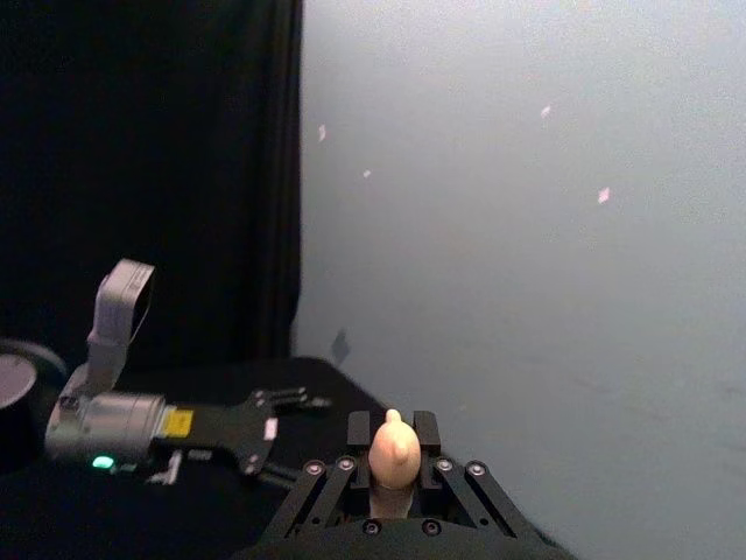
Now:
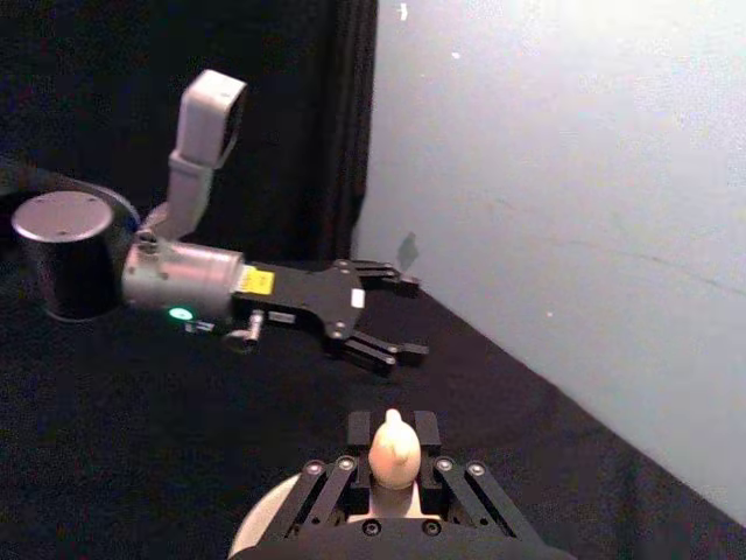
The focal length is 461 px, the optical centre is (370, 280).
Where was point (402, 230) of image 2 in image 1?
[336, 326]
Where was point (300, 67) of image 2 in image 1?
[233, 180]
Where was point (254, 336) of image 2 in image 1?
[173, 479]
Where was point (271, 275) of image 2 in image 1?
[190, 415]
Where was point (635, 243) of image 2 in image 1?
[523, 347]
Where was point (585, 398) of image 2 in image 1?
hidden
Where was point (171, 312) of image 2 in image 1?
[94, 461]
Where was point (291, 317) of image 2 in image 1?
[208, 454]
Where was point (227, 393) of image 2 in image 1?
[156, 524]
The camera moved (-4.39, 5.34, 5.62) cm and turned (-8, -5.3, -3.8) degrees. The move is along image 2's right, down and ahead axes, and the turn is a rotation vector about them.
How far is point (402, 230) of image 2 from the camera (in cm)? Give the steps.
Same point in image 1: (336, 326)
Lens distortion: small
Corrected for the turn = (336, 326) rotated by (8, 5.3, 3.8) degrees = (378, 261)
Disparity in y = 261 - 230 = 31 px
Pixels from centre = 261 - 280 = -19 px
Depth = (focal length * move down - pixels from centre * move ahead) / disparity = (461 * 5.34 - (-19) * 5.62) / 31 = (2461.74 - (-106.78)) / 31 = 2568.52 / 31 = 82.9 cm
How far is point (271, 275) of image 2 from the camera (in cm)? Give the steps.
Same point in image 1: (190, 415)
Lens distortion: small
Corrected for the turn = (190, 415) rotated by (8, 5.3, 3.8) degrees = (236, 334)
Disparity in y = 334 - 275 = 59 px
Pixels from centre = 334 - 280 = 54 px
Depth = (focal length * move down - pixels from centre * move ahead) / disparity = (461 * 5.34 - 54 * 5.62) / 59 = (2461.74 - 303.48) / 59 = 2158.26 / 59 = 36.6 cm
